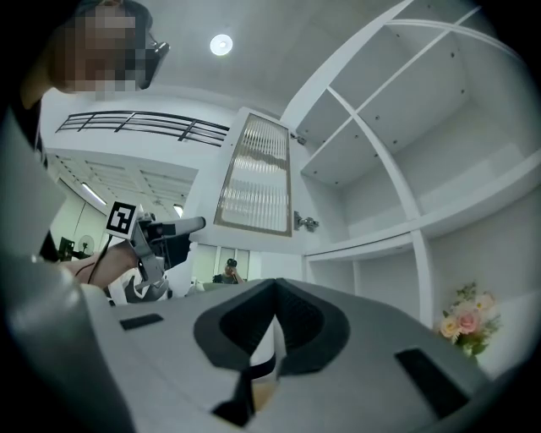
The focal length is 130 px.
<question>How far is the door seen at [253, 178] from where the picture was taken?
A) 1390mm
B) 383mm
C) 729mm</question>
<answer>B)</answer>
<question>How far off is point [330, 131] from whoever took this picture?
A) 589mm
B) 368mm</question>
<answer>A)</answer>
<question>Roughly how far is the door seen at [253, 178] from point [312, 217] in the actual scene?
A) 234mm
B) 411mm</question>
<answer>A)</answer>
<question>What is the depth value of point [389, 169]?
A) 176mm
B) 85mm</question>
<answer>A)</answer>
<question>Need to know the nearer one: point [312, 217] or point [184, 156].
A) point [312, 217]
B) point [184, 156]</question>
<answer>A)</answer>
